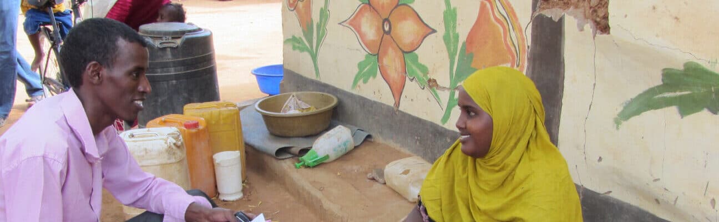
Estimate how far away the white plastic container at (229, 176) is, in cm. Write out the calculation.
Endpoints: (226, 150), (232, 201)
Real span ≈ 32.9 cm
Span in pixels = √((232 - 226)² + (201 - 150)²) = 51 px
Focal length ≈ 580 px
Depth = focal length · real span / span in pixels = 580 · 32.9 / 51 = 374.2 cm
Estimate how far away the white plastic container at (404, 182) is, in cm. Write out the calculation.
Endpoints: (419, 157), (402, 197)
Real span ≈ 25.0 cm
Span in pixels = √((419 - 402)² + (197 - 157)²) = 43 px
Depth = focal length · real span / span in pixels = 580 · 25.0 / 43 = 337.2 cm
